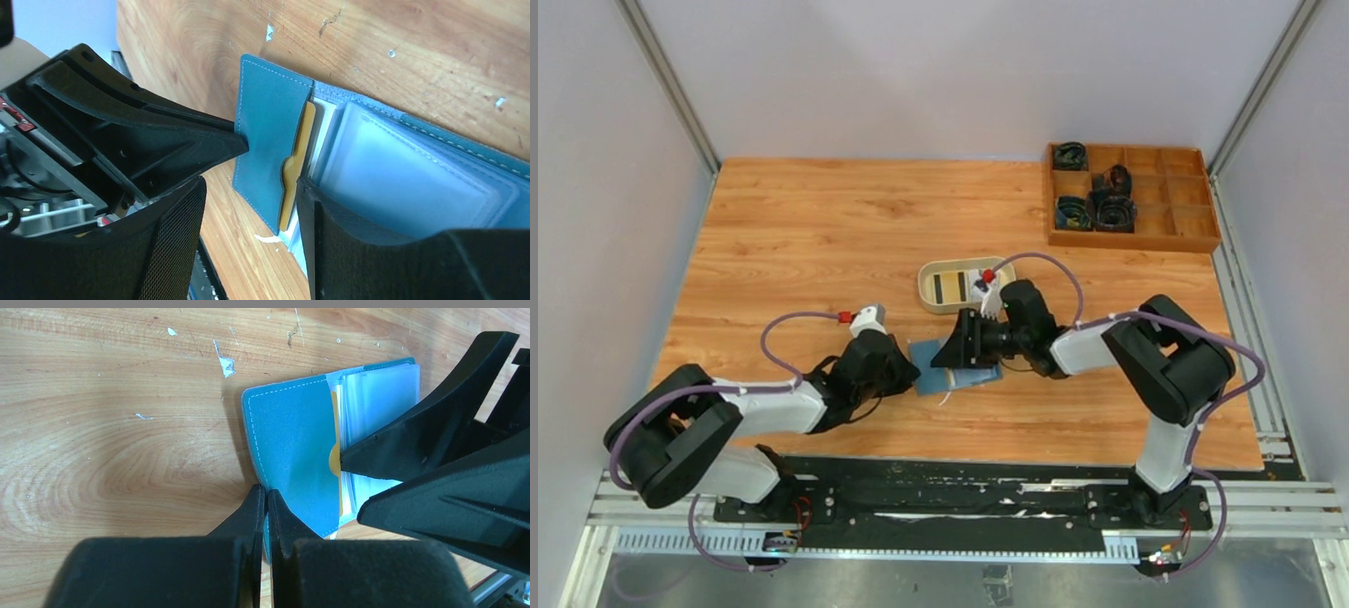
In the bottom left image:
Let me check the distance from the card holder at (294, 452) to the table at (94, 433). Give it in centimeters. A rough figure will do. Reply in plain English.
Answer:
The Euclidean distance from the card holder at (294, 452) to the table at (94, 433) measures 10 cm.
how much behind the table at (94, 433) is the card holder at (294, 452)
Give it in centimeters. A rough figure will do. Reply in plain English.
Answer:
Relative to the table at (94, 433), the card holder at (294, 452) is further back by 4 cm.
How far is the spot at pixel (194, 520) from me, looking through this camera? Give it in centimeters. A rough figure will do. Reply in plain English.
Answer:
The picture puts the spot at pixel (194, 520) at a depth of 13 cm.
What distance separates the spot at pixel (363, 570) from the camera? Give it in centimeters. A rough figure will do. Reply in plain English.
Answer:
The distance between the lens and the spot at pixel (363, 570) is 3 cm.
